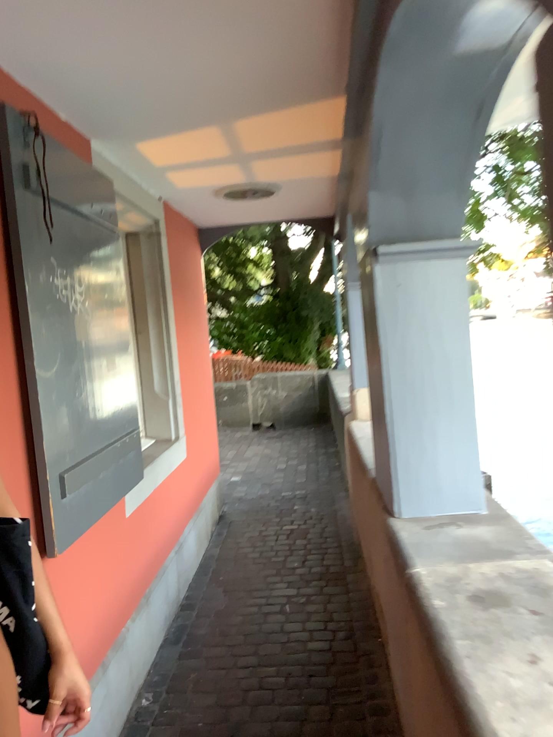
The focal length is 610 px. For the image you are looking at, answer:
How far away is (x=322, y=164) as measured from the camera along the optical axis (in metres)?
3.04

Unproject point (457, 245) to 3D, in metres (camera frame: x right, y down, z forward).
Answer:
(0.60, -0.38, 2.01)

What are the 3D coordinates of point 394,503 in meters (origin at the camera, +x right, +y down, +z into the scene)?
(0.43, 0.52, 2.19)

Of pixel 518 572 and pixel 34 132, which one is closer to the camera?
pixel 518 572

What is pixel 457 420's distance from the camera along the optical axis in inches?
81.7

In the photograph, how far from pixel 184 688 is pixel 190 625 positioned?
48cm

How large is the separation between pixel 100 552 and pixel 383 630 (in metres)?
1.20

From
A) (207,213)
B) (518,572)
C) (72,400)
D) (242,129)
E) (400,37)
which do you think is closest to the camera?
(400,37)

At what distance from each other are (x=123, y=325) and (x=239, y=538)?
200cm

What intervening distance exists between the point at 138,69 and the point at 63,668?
1590 mm

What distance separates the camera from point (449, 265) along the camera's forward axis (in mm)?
2016

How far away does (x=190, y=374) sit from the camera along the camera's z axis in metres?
4.00

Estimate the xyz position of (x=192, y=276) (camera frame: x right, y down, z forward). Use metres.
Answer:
(-0.56, -0.57, 4.15)

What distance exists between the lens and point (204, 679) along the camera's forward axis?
2.44 meters

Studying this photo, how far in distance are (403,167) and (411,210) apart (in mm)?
188

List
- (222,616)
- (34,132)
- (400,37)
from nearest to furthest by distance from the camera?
(400,37)
(34,132)
(222,616)

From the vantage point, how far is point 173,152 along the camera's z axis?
2.71 meters

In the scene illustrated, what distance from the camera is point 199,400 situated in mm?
4199

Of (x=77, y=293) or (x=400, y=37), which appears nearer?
(x=400, y=37)

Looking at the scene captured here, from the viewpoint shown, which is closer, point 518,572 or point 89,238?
point 518,572

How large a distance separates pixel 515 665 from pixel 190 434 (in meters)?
2.86

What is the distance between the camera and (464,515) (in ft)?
6.63

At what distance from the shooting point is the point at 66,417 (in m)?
1.81
